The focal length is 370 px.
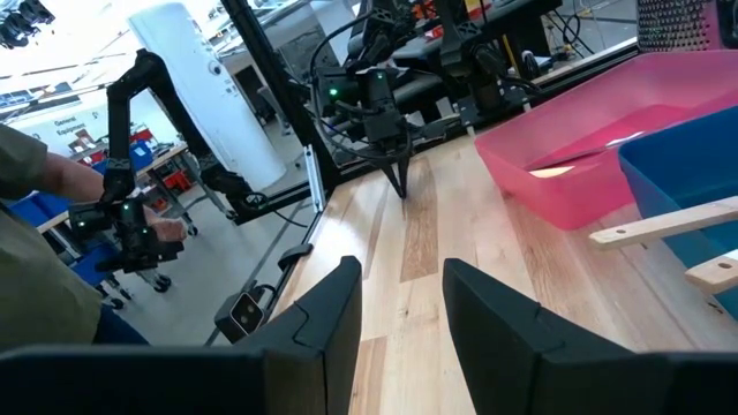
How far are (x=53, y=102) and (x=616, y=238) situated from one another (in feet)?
18.622

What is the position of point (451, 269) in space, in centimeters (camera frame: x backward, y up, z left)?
(-9.8, -1.6, -2.1)

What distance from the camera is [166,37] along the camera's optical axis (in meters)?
4.139

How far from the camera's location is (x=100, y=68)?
4.390 metres

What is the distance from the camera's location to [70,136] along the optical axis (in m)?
4.354

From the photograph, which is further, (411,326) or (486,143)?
(486,143)

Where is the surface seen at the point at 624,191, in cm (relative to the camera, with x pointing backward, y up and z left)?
(-35.5, 1.6, -24.2)

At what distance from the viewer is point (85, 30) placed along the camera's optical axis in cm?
424.3

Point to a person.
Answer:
[32, 271]

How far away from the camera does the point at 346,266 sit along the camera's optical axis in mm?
96

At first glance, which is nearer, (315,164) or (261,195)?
(315,164)

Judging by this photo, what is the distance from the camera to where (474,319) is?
82 millimetres

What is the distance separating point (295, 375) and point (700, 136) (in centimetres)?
40.3

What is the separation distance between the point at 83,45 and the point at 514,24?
16.723 feet

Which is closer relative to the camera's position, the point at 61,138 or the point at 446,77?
the point at 446,77

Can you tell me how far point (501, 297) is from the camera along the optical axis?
0.078m

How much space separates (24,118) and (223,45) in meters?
2.292

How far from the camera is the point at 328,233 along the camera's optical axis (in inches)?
25.00
